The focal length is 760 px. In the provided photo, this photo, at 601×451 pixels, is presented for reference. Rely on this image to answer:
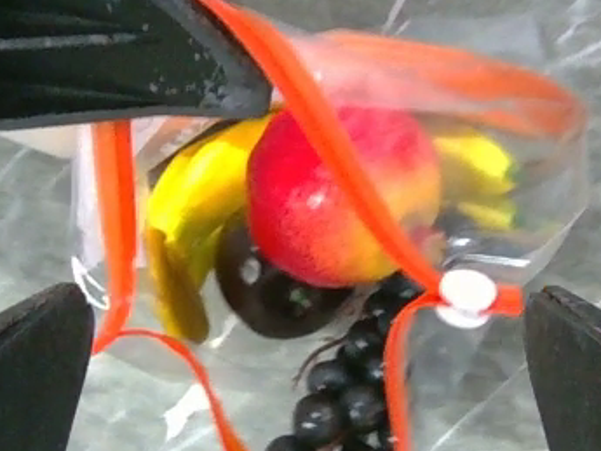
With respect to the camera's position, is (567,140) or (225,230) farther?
(225,230)

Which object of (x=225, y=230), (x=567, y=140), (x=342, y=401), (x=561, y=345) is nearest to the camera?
(x=561, y=345)

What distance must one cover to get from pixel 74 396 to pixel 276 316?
0.18m

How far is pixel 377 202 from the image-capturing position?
20.7 cm

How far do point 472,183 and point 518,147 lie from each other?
24 millimetres

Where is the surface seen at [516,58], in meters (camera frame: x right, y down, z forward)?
(0.117, -0.091, 0.402)

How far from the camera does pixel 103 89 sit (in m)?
0.20

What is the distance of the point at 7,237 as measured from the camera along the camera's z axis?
0.45 metres

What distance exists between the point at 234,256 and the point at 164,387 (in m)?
0.12

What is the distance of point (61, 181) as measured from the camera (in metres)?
0.45

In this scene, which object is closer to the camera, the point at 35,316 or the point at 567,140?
the point at 35,316

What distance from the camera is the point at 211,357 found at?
0.41 metres

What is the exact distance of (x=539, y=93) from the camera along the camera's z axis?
30.4 cm

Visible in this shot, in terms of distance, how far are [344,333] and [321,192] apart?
100 mm

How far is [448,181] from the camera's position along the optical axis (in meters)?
0.29

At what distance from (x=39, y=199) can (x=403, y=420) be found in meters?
0.29

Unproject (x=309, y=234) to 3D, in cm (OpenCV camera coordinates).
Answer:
(0.3, 0.3, 27.0)

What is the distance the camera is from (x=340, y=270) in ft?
0.91

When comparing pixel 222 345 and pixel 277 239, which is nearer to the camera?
pixel 277 239

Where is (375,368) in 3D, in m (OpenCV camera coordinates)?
(0.028, 0.053, 0.281)

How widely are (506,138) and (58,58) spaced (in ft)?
0.58

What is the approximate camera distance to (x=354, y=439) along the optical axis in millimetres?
254

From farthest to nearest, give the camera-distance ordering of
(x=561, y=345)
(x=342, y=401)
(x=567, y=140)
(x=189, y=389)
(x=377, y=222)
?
(x=189, y=389), (x=567, y=140), (x=342, y=401), (x=377, y=222), (x=561, y=345)
